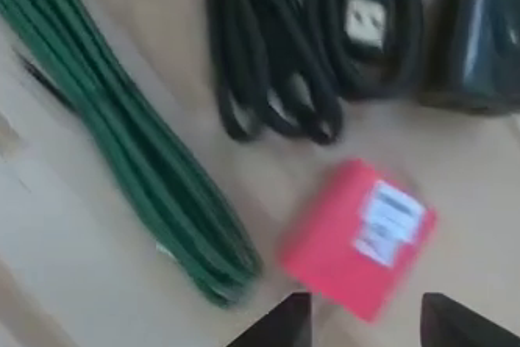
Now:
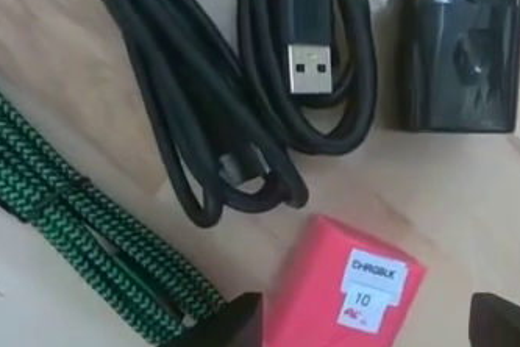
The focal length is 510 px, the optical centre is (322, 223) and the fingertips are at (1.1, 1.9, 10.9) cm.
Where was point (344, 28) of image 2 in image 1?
out of view
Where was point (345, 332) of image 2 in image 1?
[361, 258]
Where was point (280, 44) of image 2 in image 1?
out of view
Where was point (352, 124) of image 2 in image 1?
[393, 75]
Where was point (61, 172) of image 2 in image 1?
[115, 72]
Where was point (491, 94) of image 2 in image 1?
[518, 69]
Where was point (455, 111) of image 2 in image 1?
[488, 76]
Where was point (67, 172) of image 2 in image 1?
[120, 73]
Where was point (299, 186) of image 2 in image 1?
[337, 119]
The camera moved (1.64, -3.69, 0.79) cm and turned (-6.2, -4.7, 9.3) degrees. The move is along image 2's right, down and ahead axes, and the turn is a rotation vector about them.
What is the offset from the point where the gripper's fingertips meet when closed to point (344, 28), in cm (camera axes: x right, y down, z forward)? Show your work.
Same point in image 1: out of view, so can't triangulate
Estimated depth ~ 13.6 cm
Right of the camera = (x - centre x) * depth / focal length = (344 - 322) * 13.6 / 510 = 0.6 cm
Down from the camera = (y - centre y) * depth / focal length = (28 - 223) * 13.6 / 510 = -5.2 cm
Offset = (right, down, depth) - fingertips = (0.6, -5.2, 13.6) - (1.1, 1.9, 10.9) = (-0.5, -7.1, 2.7) cm
Would the fingertips close on that exact spot? no
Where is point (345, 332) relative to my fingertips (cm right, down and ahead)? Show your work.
Same point in image 1: (361, 258)
Lens distortion: small
Without the rotation = (361, 258) rotated by (6.2, 4.7, -9.3) degrees = (404, 193)
Parallax in y = 193 - 332 = -139 px
Pixels from centre = 193 - 223 = -30 px
Depth = (focal length * move down - pixels from centre * move ahead) / parallax = (510 * (-3.69) - (-30) * 0.79) / (-139) = (-1881.9 - (-23.7)) / (-139) = -1858.2 / (-139) = 13.4 cm
Right of the camera = (x - centre x) * depth / focal length = (345 - 322) * 13.4 / 510 = 0.6 cm
Down from the camera = (y - centre y) * depth / focal length = (332 - 223) * 13.4 / 510 = 2.9 cm
Offset = (right, down, depth) - fingertips = (0.6, 2.9, 13.4) - (1.1, 1.9, 10.9) = (-0.5, 1.0, 2.5) cm
Would the fingertips close on that exact spot? no
